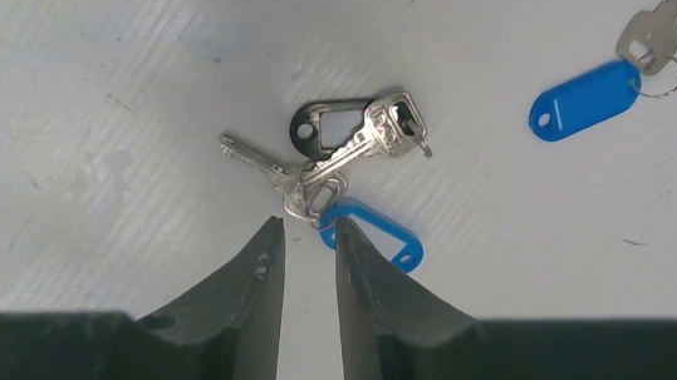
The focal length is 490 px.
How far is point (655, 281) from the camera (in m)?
0.241
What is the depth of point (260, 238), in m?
0.122
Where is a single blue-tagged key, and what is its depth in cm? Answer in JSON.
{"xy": [588, 99], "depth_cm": 19.7}
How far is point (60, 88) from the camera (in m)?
0.164
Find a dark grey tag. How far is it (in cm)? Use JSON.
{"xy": [323, 124], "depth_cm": 18.3}
